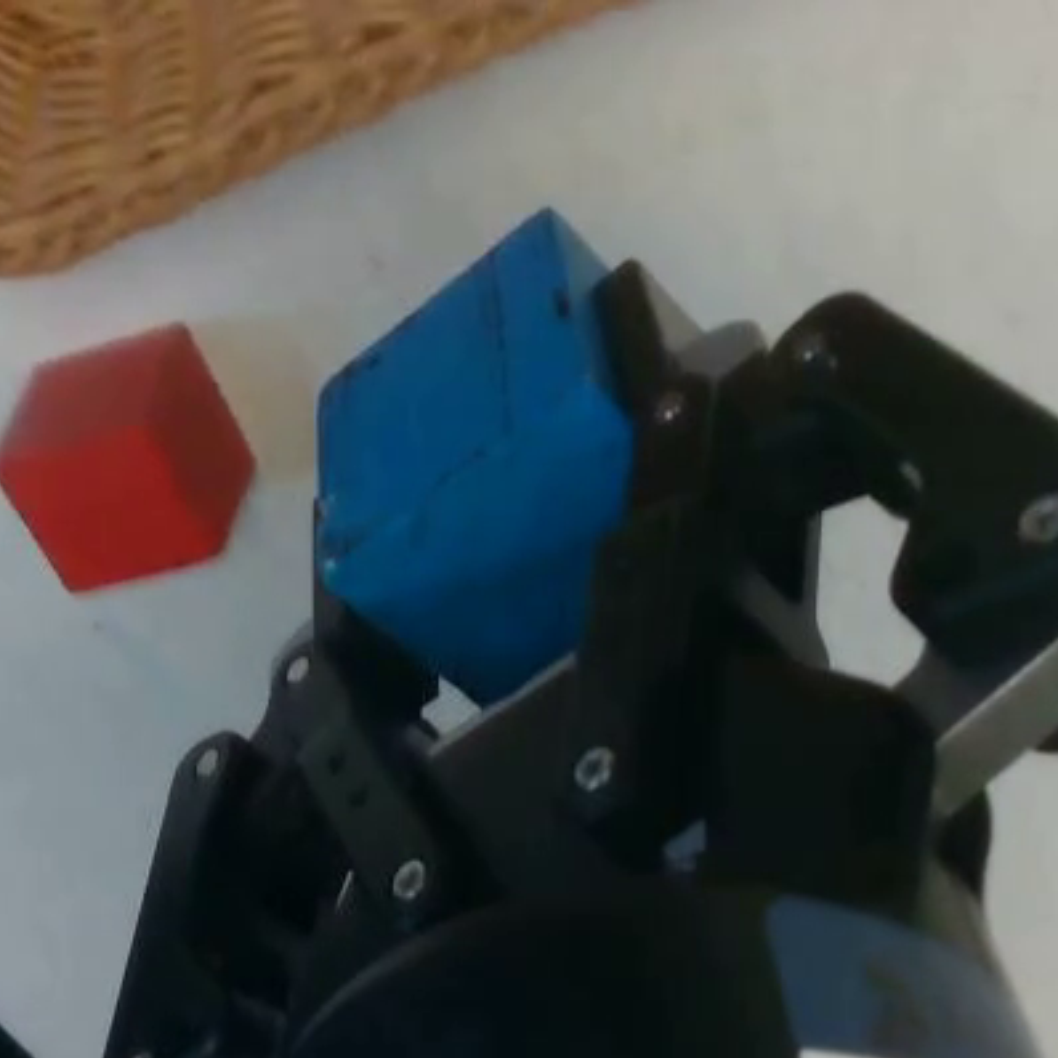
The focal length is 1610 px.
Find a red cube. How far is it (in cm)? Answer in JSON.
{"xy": [126, 458], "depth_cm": 42.1}
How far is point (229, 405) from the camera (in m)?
0.465
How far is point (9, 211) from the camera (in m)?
0.378
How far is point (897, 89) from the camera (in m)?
0.376
